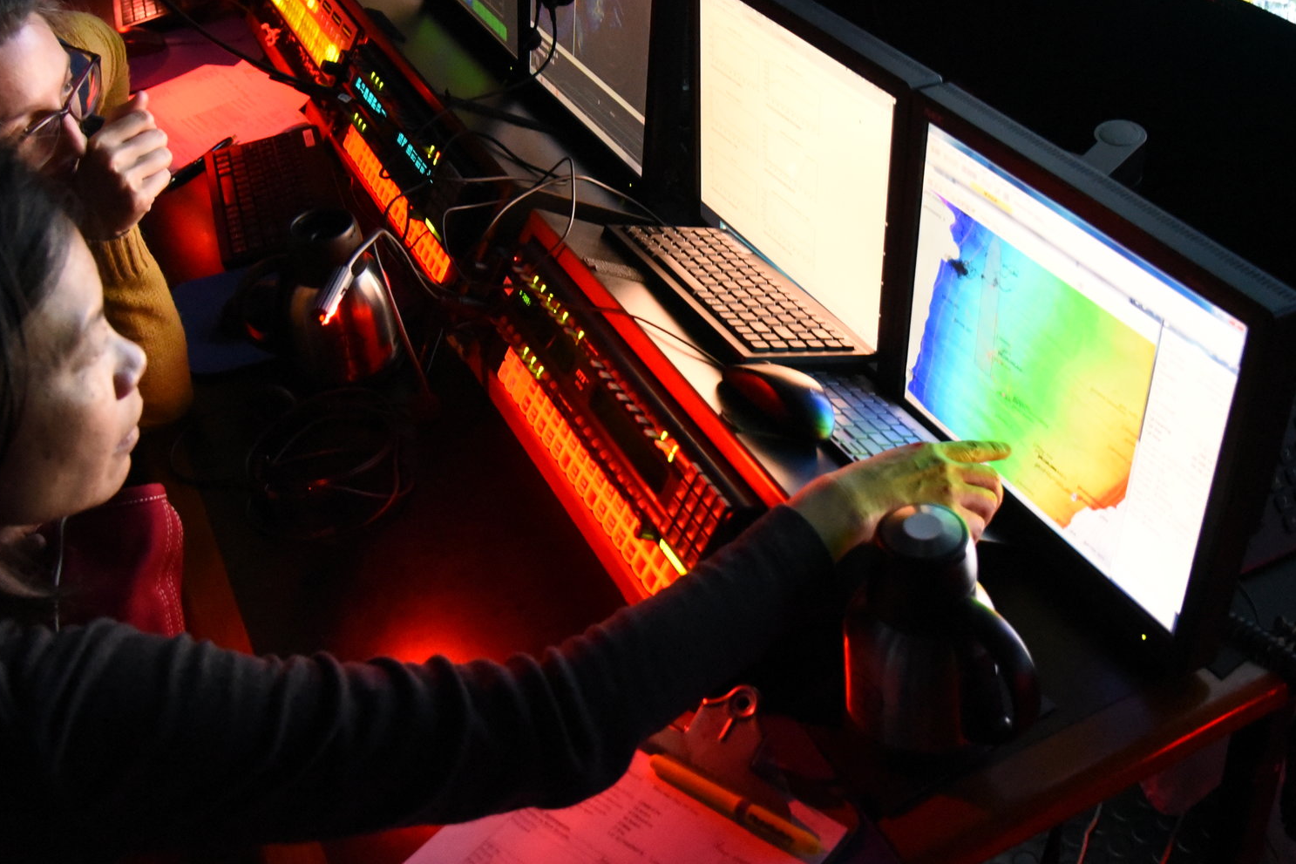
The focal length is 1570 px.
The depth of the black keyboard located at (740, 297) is 1.57 m.
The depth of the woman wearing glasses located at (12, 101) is 1.68 m.
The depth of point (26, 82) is 1.69 m.
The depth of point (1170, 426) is 1.15 m.
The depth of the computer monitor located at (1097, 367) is 1.19 m.
